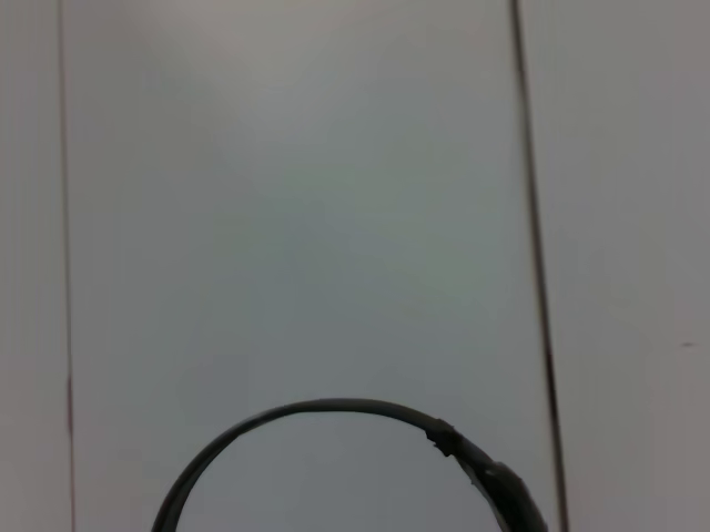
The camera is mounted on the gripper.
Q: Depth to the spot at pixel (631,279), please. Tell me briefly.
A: Looks like 39.0 cm.
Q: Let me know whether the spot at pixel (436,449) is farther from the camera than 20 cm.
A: Yes.
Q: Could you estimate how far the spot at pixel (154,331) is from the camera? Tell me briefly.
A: Roughly 54.3 cm.
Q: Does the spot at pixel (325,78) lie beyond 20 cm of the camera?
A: Yes.
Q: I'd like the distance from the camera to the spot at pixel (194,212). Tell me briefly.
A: 53.3 cm, roughly.
